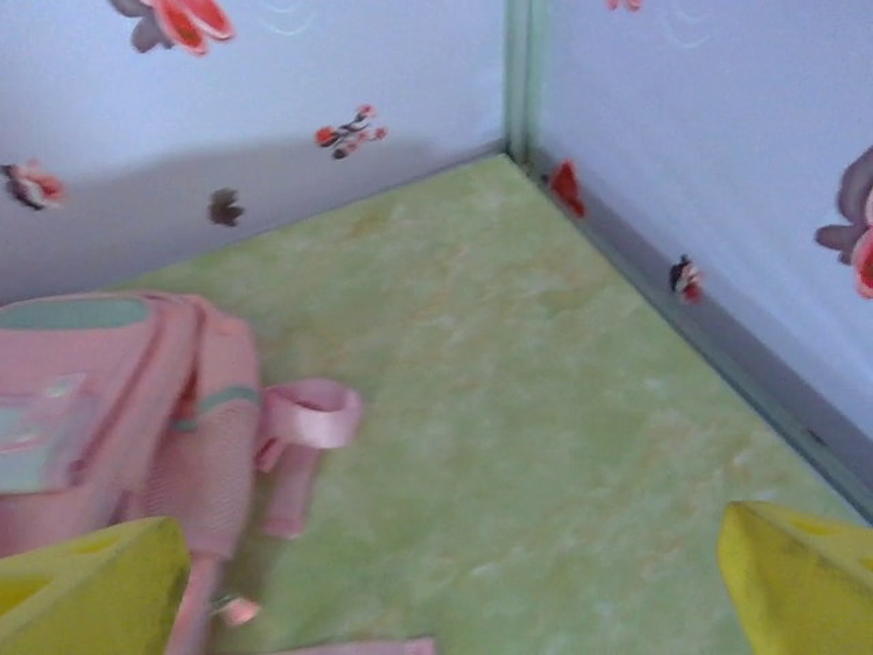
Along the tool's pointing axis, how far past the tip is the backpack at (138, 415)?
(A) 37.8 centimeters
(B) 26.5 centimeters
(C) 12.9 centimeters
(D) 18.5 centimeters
(D) 18.5 centimeters
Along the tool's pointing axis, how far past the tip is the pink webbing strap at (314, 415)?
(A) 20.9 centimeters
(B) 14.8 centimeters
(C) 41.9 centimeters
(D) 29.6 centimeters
(A) 20.9 centimeters
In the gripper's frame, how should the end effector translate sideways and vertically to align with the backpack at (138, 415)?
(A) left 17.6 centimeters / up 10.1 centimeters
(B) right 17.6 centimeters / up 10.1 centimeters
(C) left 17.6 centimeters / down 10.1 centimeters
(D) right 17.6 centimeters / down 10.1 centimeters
(C) left 17.6 centimeters / down 10.1 centimeters
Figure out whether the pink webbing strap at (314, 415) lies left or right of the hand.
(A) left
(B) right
(A) left
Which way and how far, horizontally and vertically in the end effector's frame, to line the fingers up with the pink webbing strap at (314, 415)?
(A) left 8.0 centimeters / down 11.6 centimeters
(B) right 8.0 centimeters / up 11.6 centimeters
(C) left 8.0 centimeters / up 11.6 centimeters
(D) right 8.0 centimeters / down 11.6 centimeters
(A) left 8.0 centimeters / down 11.6 centimeters
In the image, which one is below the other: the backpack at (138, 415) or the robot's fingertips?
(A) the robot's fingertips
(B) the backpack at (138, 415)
(A) the robot's fingertips
